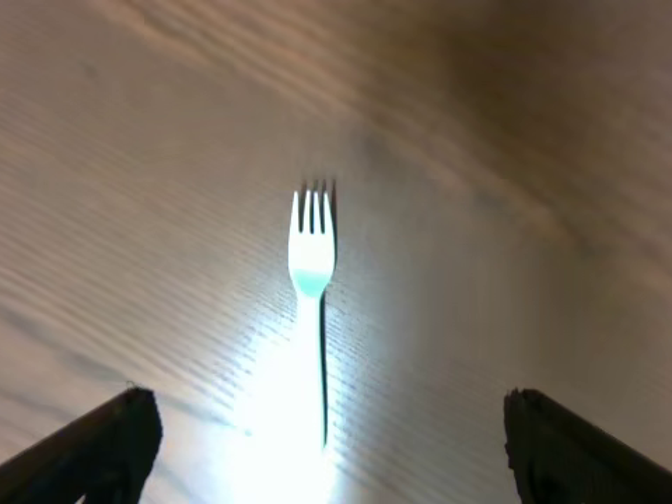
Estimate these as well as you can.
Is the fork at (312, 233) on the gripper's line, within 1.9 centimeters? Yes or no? No
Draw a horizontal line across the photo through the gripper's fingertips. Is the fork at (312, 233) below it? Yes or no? No
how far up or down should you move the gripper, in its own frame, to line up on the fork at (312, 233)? Down: 2.8 centimeters
